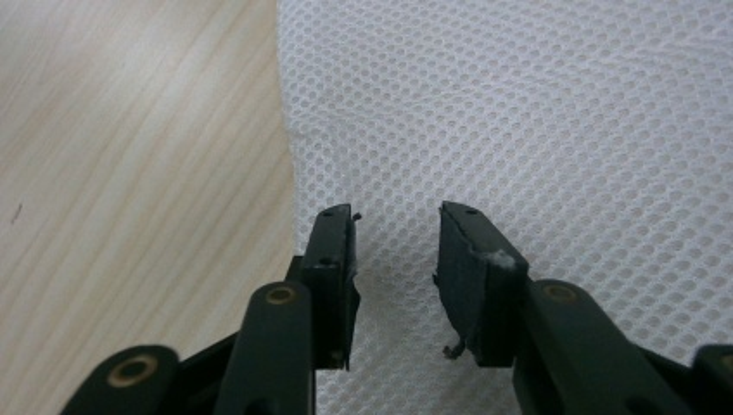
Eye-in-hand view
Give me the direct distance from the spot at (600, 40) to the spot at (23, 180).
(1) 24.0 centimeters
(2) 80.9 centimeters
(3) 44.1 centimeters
1

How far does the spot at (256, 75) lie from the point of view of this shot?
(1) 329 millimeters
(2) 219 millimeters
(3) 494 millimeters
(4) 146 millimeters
4

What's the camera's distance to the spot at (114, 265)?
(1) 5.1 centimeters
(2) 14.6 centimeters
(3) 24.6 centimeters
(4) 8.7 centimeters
2

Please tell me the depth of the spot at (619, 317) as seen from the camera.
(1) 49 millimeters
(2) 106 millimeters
2

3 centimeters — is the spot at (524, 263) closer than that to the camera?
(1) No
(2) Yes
1

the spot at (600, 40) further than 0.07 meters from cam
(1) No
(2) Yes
2

